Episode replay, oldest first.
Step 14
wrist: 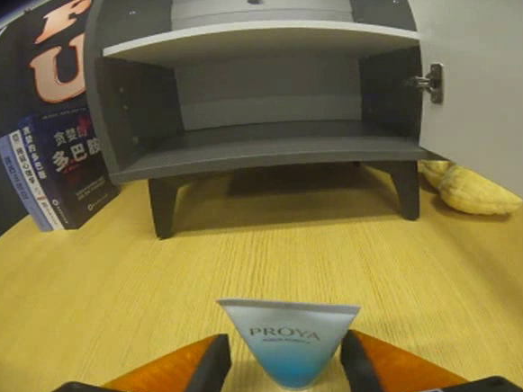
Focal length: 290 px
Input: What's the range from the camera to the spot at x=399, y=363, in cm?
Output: 8.3
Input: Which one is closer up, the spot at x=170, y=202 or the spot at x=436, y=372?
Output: spot at x=436, y=372
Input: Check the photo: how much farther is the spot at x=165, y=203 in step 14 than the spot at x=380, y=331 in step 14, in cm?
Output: 13.6
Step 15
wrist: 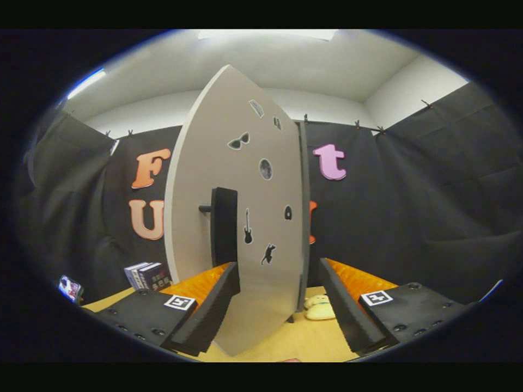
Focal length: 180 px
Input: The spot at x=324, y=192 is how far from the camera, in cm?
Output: 98.6
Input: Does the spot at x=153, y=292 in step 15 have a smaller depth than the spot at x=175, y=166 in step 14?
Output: yes
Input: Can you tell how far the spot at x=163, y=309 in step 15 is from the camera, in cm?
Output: 6.2
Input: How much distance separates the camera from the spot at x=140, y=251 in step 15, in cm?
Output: 90.4
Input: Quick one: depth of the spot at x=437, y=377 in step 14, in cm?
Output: 6.9
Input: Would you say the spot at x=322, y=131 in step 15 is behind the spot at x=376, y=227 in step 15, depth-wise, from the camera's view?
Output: yes
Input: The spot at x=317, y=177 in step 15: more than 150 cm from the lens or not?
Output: no
